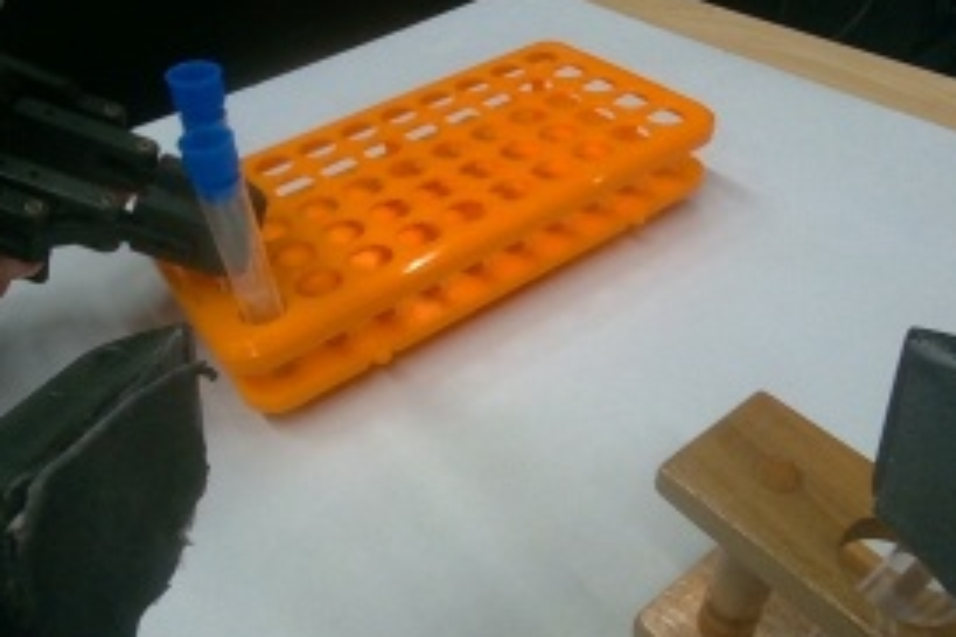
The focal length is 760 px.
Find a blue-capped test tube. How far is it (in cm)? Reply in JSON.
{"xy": [197, 82], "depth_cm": 21.5}
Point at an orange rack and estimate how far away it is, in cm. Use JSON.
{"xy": [470, 183], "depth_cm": 32.2}
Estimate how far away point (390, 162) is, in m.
0.341
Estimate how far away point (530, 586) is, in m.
0.238
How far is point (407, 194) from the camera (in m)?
0.320
